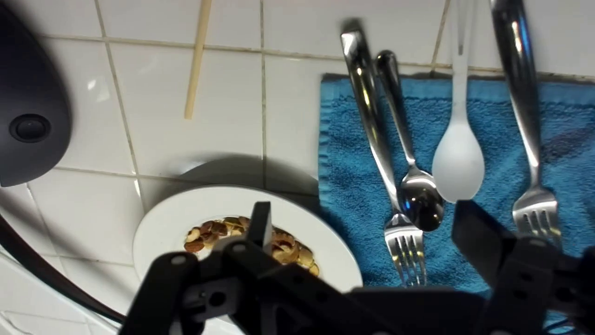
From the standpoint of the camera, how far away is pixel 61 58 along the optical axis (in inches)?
9.72

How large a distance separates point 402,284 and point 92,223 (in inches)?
11.50

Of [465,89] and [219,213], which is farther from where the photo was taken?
[219,213]

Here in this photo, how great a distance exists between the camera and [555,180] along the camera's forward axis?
0.236 metres

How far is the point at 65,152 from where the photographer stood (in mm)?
280

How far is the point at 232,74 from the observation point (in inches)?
9.23

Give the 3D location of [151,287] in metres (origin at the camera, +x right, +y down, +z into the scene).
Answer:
(-0.041, 0.033, 0.095)

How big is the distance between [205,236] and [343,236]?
0.118 metres

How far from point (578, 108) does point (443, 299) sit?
0.635 feet

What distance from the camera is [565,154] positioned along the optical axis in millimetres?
226

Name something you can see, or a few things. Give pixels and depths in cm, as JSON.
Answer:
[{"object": "white spoon", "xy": [459, 163], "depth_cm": 23.4}, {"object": "metal spoon", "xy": [420, 200], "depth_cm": 24.6}, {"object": "chopstick", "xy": [197, 60], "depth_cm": 23.2}, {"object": "plate", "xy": [161, 220], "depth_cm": 28.2}]

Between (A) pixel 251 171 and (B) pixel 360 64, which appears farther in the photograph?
(A) pixel 251 171

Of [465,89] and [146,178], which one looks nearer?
[465,89]

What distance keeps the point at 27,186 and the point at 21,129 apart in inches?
3.50

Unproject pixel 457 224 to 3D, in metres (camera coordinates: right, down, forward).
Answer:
(0.072, 0.025, 0.157)

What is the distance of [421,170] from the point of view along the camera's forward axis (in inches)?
9.65

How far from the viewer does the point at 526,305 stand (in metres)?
0.081

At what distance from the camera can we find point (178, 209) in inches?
10.79
